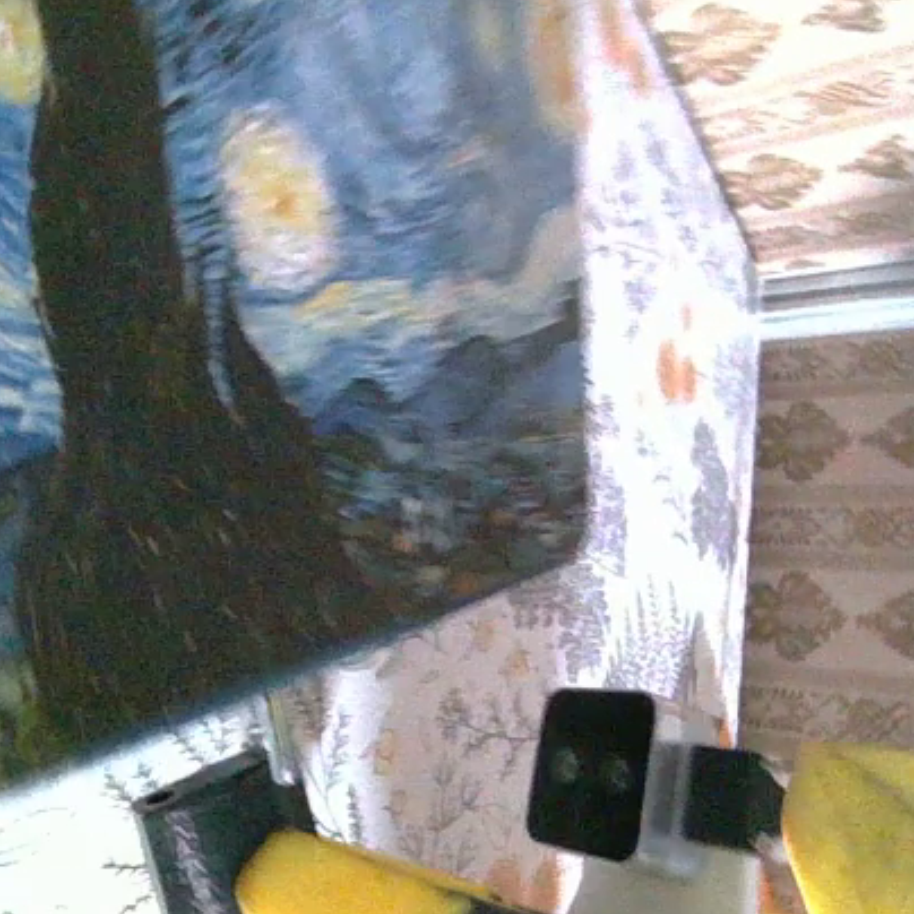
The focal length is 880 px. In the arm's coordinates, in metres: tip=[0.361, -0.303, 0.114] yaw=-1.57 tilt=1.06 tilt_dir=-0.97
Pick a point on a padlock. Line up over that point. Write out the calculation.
Padlock: pixel (200, 844)
Where the gripper would land: (215, 765)
Error right in the picture ≈ 0.037 m
Error up in the picture ≈ -0.028 m
Picture right, in the arm's axes = (cos(yaw), sin(yaw)) = (cos(-1.57), sin(-1.57)) = (0.001, -1.000)
Picture up, in the arm's axes = (-sin(yaw), cos(yaw)) = (1.000, 0.001)
Move = error right · picture right + error up · picture up = 0.037 · (0.001, -1.000) + (-0.028) · (1.000, 0.001) = (-0.028, -0.037) m
Target = tip + move = (0.361, -0.303) + (-0.028, -0.037) = (0.333, -0.340) m
Distance to move = √((-0.028)² + (-0.037)²) = 0.046 m
Lined up before moving (within 0.02 m)? 0.046 ≥ 0.02, so no
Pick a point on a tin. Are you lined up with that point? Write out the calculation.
Tin: pixel (182, 313)
Where the gripper would land: (215, 765)
Error right in the picture ≈ -0.006 m
Error up in the picture ≈ 0.053 m
Picture right, in the arm's axes = (cos(yaw), sin(yaw)) = (cos(-1.57), sin(-1.57)) = (0.001, -1.000)
Picture up, in the arm's axes = (-sin(yaw), cos(yaw)) = (1.000, 0.001)
Move = error right · picture right + error up · picture up = -0.006 · (0.001, -1.000) + 0.053 · (1.000, 0.001) = (0.053, 0.006) m
Target = tip + move = (0.361, -0.303) + (0.053, 0.006) = (0.414, -0.297) m
Distance to move = √(0.053² + 0.006²) = 0.053 m
Lined up (within 0.02 m)? 0.053 ≥ 0.02, so no
